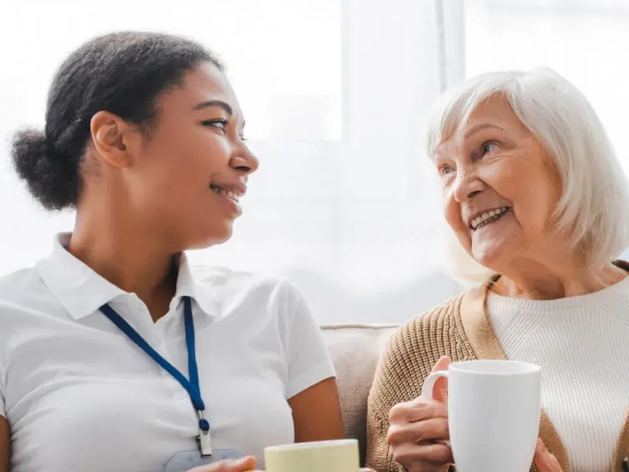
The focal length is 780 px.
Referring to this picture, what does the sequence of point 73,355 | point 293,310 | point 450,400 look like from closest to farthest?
point 450,400 → point 73,355 → point 293,310

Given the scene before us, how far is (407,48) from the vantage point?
1.92 metres

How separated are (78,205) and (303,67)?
0.78 m

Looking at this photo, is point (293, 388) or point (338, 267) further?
point (338, 267)

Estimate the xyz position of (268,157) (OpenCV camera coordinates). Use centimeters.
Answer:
(-11, -18, 182)

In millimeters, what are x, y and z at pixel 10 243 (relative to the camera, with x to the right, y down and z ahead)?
(-655, 16, 1692)

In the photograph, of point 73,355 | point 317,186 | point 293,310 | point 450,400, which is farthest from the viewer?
point 317,186

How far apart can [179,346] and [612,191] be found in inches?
31.0

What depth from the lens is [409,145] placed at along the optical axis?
1918mm

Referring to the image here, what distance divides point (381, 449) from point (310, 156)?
817mm

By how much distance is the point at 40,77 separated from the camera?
1703 mm

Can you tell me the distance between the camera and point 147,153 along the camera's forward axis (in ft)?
3.77

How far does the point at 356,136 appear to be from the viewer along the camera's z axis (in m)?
1.89

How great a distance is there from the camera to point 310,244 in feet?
6.06

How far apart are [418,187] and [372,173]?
12 centimetres

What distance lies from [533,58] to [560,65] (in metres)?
0.08

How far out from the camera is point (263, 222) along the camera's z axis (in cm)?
182

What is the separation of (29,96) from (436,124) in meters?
0.90

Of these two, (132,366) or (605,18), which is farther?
(605,18)

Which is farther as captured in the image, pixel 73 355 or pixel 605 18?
pixel 605 18

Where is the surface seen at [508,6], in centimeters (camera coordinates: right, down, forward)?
(50, -59, 201)

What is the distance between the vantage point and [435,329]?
4.39ft

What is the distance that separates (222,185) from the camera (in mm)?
1151
